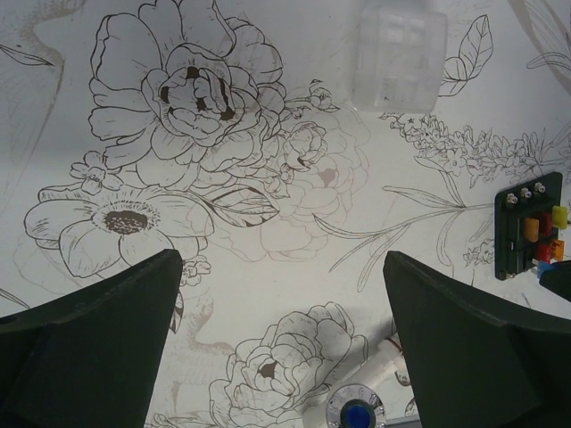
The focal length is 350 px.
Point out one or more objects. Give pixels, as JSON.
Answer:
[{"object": "clear cover", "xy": [399, 58]}]

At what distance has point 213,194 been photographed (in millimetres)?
216

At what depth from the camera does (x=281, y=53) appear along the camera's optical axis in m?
0.204

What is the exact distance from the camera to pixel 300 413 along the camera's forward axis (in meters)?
0.291

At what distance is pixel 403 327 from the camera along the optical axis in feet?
0.418

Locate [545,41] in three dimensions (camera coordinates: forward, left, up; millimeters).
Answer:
(261, -196, 131)

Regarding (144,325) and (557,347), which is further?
(144,325)

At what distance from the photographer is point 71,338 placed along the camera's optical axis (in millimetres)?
75

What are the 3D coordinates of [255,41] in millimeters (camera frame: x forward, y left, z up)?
(198, 17, 99)

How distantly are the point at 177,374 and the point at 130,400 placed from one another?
15.5 centimetres

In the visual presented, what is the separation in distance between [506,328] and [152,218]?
7.38 inches

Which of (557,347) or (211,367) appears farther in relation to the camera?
(211,367)

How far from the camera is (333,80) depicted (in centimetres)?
21.8

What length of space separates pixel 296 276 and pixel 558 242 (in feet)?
0.747

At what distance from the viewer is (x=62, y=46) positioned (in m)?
0.171

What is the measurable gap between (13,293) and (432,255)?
11.41 inches

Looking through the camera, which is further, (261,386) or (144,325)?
(261,386)

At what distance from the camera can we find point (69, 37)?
170 mm
